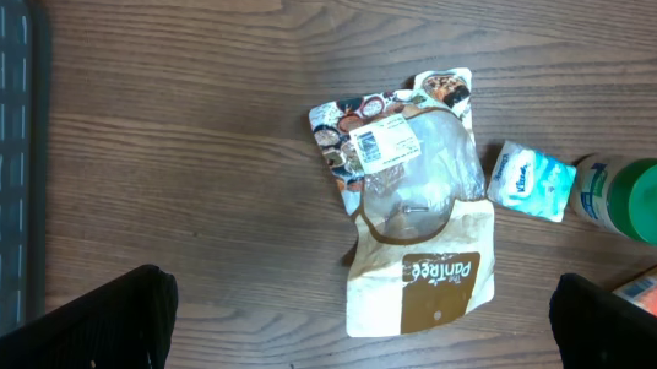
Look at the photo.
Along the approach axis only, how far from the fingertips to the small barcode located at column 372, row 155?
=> 21.1 cm.
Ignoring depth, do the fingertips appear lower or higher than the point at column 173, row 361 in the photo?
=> Higher.
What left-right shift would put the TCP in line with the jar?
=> 20.9 cm right.
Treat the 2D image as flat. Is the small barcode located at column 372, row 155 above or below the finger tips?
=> Above.
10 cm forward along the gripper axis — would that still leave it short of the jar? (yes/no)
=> Yes.
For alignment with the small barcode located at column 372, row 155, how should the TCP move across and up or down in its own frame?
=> 0.9 cm right and 7.1 cm down.
